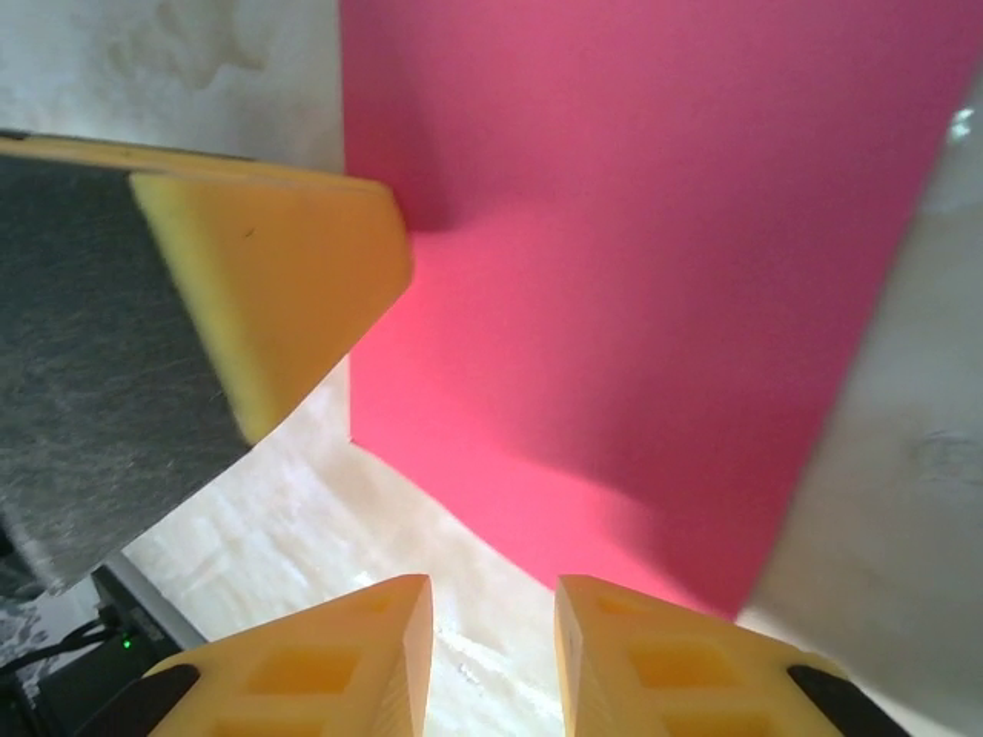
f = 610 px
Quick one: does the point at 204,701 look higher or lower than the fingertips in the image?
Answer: The point at 204,701 is lower in the image.
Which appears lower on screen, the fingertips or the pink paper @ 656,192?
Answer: The fingertips are lower in the picture.
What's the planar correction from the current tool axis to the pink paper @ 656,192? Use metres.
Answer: In the gripper's own frame, pointing the fingers straight at the pink paper @ 656,192 calls for a shift of 0.021 m right and 0.059 m up.
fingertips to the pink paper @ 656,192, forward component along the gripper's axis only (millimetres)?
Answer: The pink paper @ 656,192: 14 mm.
